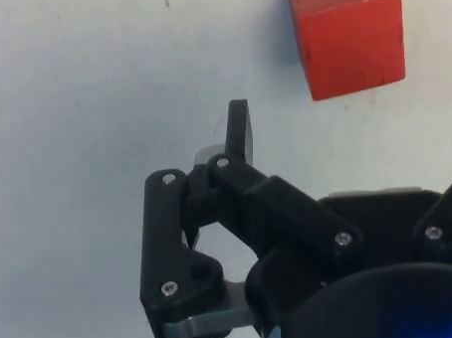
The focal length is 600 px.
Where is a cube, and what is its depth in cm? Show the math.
Position in the image: (345, 27)
Edges: (297, 40), (402, 16)
Span in pixels = sqrt((402 - 297)^2 + (40 - 16)^2) = 108 px
True span ≈ 5.1 cm
Depth = focal length * true span / span in pixels = 600 * 5.1 / 108 = 28.3 cm
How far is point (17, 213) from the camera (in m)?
0.397
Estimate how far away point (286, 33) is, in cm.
34.0
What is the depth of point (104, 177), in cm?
38.7
